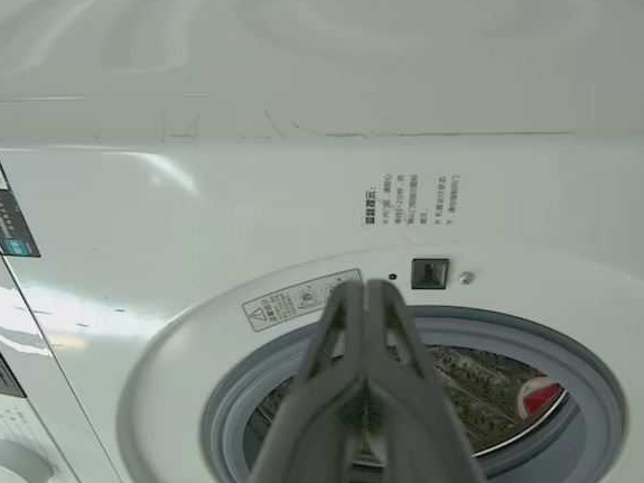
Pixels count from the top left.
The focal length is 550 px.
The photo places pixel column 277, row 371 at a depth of 38.9 centimetres.
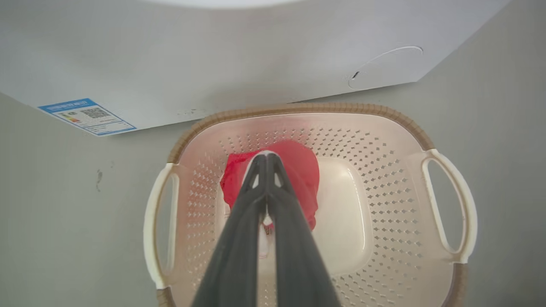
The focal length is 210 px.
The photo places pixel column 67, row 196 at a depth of 38.3 centimetres.
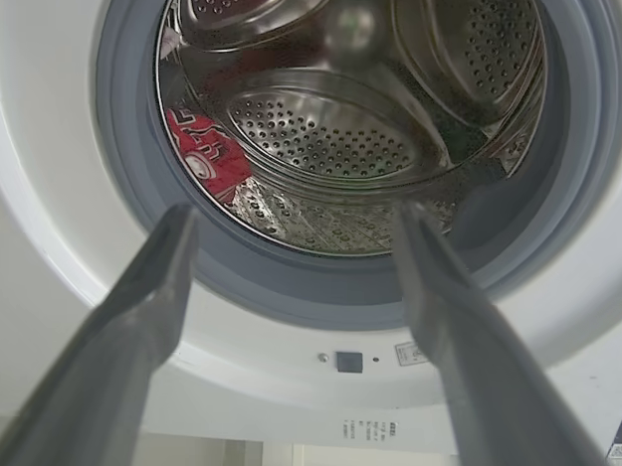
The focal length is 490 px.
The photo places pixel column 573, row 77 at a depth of 29.2 centimetres.
